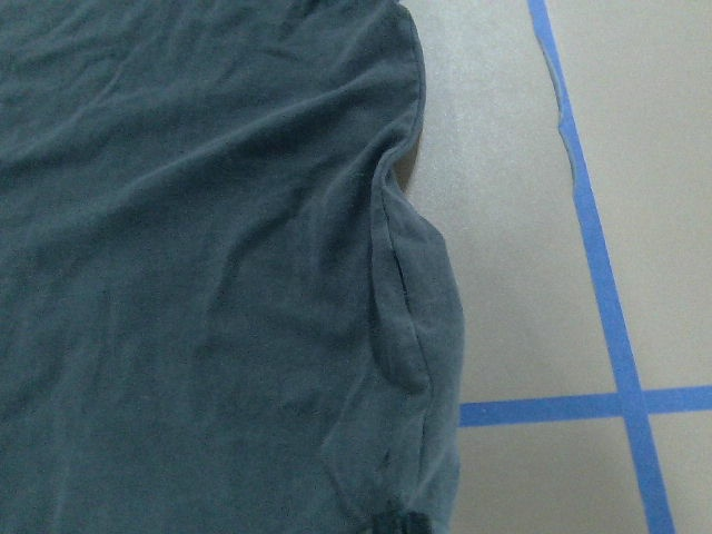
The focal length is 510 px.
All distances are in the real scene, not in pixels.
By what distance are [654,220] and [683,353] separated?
6.4cm

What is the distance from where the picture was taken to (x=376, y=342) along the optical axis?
0.760ft

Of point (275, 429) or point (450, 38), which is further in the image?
point (450, 38)

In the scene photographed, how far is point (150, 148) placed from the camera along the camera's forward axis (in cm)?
28.8

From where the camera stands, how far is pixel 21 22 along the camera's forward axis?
13.18 inches

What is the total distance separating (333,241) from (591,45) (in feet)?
0.60

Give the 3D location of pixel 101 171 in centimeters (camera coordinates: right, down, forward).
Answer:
(-14.2, -5.2, 28.5)

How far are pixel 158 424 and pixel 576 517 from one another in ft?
0.59

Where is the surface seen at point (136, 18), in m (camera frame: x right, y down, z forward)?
(-0.140, -0.157, 0.325)

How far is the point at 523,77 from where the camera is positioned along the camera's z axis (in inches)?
11.15

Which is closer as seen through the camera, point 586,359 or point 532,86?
point 586,359

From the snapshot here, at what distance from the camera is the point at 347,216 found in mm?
254

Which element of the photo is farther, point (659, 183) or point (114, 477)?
point (659, 183)

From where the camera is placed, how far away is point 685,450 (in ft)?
0.69

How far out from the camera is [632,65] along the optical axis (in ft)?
0.92

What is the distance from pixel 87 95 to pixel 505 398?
28.9 cm

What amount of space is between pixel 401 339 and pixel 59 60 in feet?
0.91

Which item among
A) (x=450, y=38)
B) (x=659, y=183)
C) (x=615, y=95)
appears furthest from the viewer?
(x=450, y=38)

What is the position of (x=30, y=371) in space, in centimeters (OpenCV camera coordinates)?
(-15.7, 5.1, 24.7)

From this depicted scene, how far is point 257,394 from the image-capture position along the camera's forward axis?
0.23 metres

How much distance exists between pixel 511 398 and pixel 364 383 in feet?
0.21

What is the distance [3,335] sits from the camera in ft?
0.84

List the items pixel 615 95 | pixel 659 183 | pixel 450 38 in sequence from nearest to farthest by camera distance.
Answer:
pixel 659 183
pixel 615 95
pixel 450 38
